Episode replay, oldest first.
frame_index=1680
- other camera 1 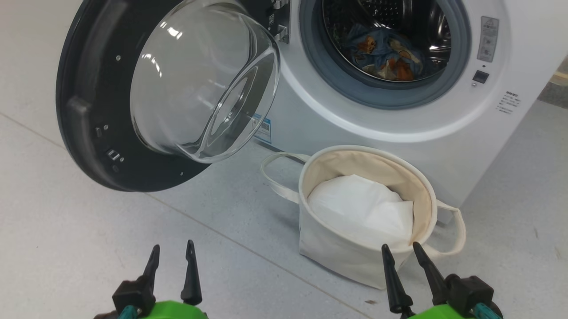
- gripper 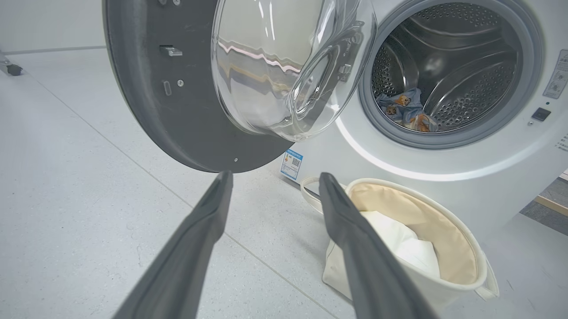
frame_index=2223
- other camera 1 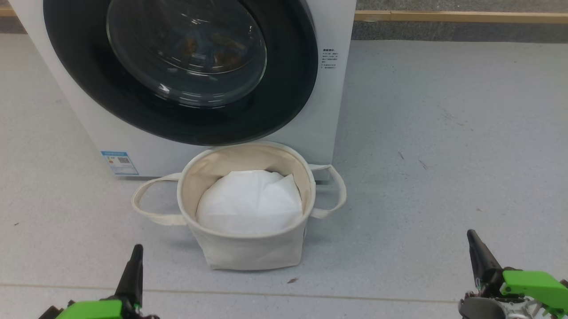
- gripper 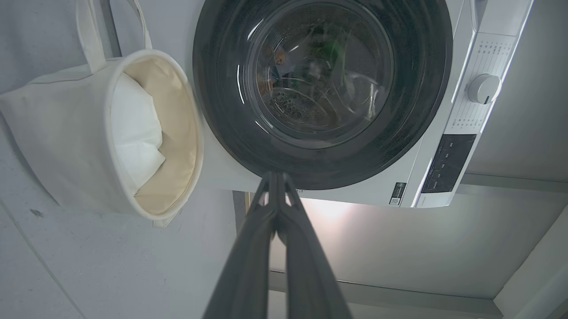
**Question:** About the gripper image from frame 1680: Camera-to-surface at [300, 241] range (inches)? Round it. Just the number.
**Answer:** 26

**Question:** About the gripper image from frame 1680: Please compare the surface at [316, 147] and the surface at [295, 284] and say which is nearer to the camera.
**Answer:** surface at [295, 284]

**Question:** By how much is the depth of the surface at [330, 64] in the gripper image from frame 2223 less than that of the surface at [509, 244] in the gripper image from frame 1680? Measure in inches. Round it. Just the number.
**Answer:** 12

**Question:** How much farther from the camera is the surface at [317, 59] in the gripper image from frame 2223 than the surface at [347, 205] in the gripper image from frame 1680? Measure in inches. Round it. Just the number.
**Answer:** 16

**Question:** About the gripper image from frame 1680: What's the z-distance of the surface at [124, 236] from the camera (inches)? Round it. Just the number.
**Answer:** 23

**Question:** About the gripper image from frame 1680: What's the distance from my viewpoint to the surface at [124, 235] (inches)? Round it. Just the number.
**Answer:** 23

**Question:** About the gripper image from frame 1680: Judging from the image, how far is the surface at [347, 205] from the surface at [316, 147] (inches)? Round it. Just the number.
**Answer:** 25

